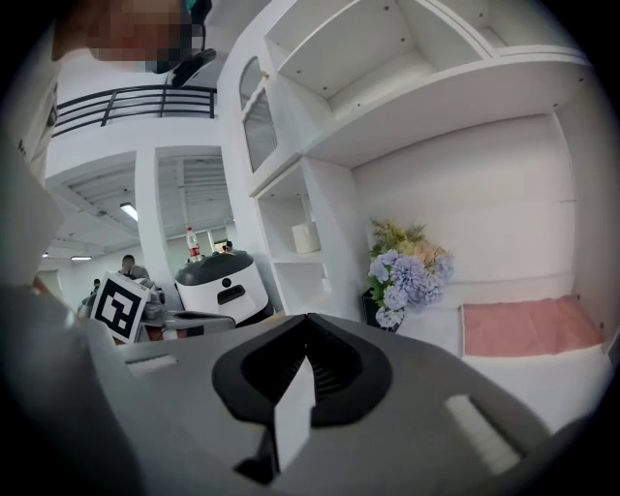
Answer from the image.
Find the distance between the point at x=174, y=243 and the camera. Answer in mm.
3414
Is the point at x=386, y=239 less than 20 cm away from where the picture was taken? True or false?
False.
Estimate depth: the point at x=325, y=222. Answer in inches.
13.8
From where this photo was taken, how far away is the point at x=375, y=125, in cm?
23.9
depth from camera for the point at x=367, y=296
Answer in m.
0.378
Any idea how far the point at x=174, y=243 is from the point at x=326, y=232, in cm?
504.1
